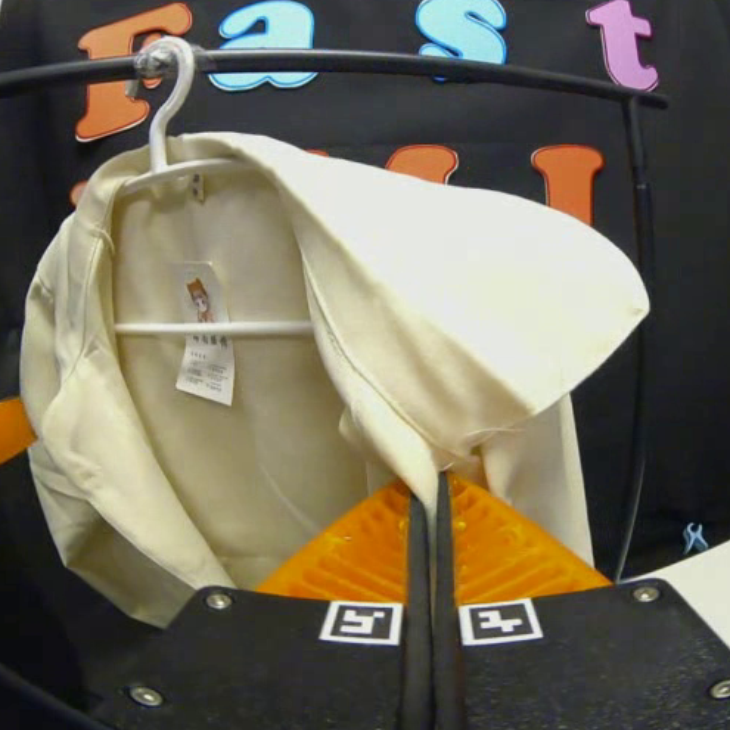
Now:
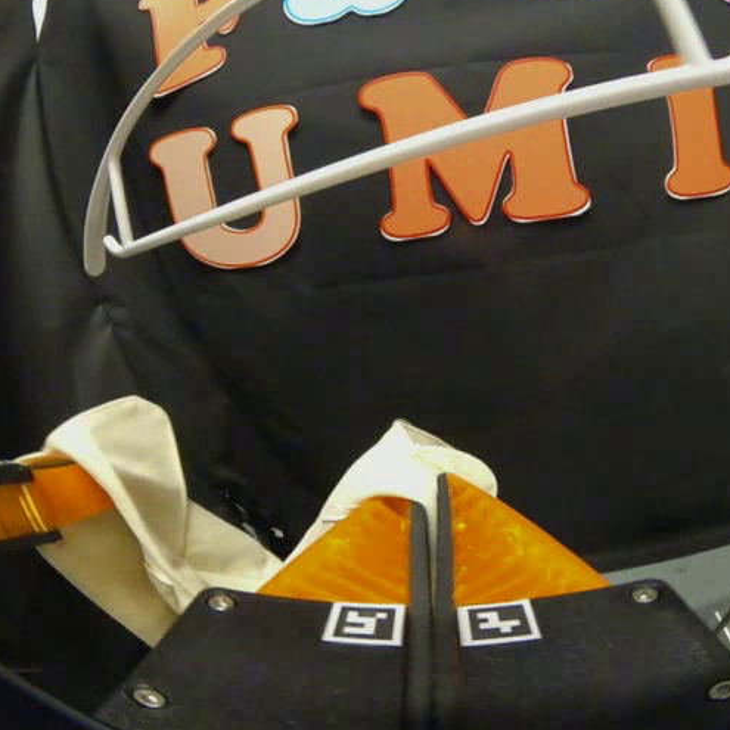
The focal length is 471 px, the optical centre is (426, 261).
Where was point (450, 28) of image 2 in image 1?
[355, 107]
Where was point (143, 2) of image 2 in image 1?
[83, 41]
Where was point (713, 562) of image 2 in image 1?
hidden
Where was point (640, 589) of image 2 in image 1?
on the gripper
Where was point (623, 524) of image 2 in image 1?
hidden
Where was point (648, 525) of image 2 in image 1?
hidden
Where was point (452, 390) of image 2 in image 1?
hidden
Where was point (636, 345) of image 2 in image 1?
hidden
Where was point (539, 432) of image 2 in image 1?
hidden
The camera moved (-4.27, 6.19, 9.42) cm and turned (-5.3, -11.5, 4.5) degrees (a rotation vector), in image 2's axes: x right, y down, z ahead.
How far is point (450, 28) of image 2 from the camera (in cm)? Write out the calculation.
Same point in image 1: (355, 107)
Lens distortion: too large to triangulate
Estimated depth ≈ 74.7 cm
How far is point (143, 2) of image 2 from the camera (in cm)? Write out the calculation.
Same point in image 1: (83, 41)
Lens distortion: too large to triangulate
Estimated depth ≈ 76.3 cm
